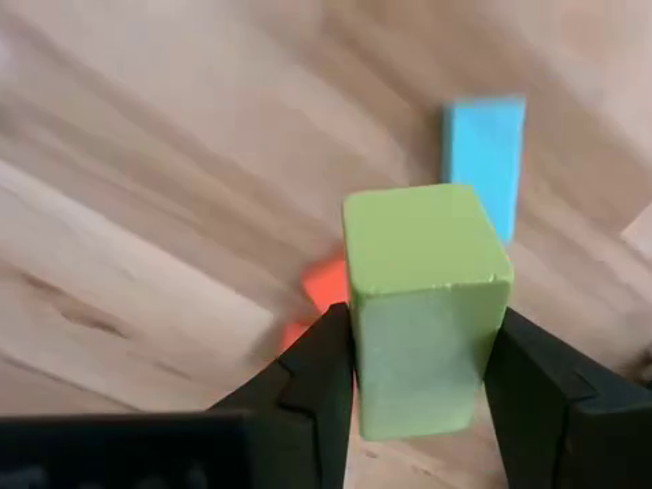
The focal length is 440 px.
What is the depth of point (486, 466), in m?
0.27
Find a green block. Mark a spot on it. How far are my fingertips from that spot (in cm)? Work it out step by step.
Where the fingertips would meet: pixel (417, 320), depth ≈ 10.9 cm
Green block: pixel (425, 326), depth ≈ 8.4 cm
Forward = object depth − fingertip depth = 8.4 − 10.9 = -2.5 cm
Right of the fingertips ≈ -0.1 cm
Down from the fingertips ≈ -0.3 cm
Total distance = √(forward² + right² + down²) = √((-2.5)² + (-0.1)² + (-0.3)²) = 2.5 cm
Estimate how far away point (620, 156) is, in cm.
20.4
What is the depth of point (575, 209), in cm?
20.9
